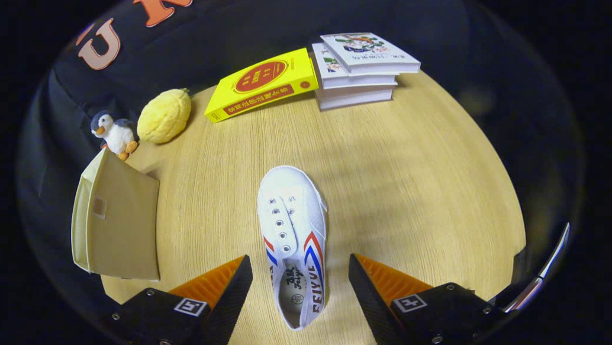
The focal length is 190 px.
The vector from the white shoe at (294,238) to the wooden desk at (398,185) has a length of 17 centimeters.
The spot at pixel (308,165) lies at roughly 31 centimeters from the camera.
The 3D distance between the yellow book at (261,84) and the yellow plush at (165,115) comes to 25 centimeters.
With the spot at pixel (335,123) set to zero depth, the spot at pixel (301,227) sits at -14 centimeters.
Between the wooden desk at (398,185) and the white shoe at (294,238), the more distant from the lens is the wooden desk.
